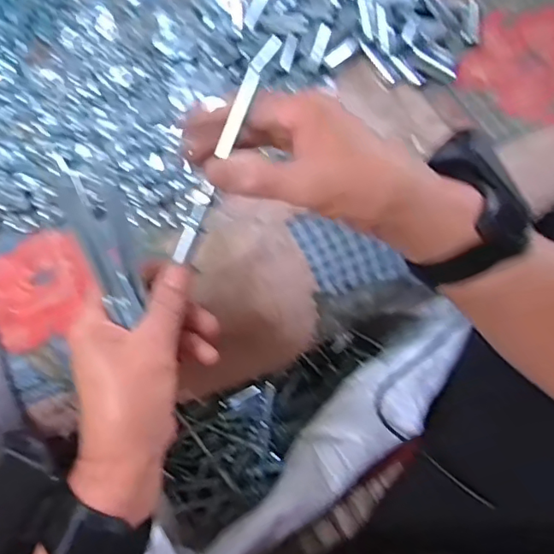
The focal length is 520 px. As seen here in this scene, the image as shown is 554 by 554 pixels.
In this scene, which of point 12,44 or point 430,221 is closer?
point 430,221

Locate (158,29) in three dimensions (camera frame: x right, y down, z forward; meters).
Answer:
(-0.103, -0.210, 0.423)

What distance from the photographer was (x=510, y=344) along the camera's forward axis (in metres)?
0.377

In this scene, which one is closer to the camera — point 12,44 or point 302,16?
point 12,44

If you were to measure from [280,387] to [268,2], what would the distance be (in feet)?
1.287

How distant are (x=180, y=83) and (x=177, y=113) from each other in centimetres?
2.6

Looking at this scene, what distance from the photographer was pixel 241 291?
0.387 meters

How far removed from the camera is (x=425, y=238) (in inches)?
12.58

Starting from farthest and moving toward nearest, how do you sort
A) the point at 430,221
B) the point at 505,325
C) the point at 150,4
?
the point at 150,4 → the point at 505,325 → the point at 430,221

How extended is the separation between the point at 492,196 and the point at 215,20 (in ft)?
0.868

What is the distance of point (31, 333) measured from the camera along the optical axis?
0.346 m

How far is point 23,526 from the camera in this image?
0.264 m

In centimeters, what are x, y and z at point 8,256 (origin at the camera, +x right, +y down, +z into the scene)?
(-20.6, -1.6, 36.2)

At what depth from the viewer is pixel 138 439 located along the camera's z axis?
0.893 ft

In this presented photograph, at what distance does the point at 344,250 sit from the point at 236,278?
0.084 metres

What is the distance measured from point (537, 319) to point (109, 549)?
272 millimetres

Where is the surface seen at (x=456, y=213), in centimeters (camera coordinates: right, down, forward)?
(8.9, -3.5, 31.1)

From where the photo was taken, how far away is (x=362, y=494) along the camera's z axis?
1.888ft

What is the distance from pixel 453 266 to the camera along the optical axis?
13.15 inches

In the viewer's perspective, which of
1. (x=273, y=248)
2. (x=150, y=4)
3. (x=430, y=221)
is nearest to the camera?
(x=430, y=221)

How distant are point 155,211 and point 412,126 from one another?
21.9 centimetres

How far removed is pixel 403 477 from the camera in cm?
59.4
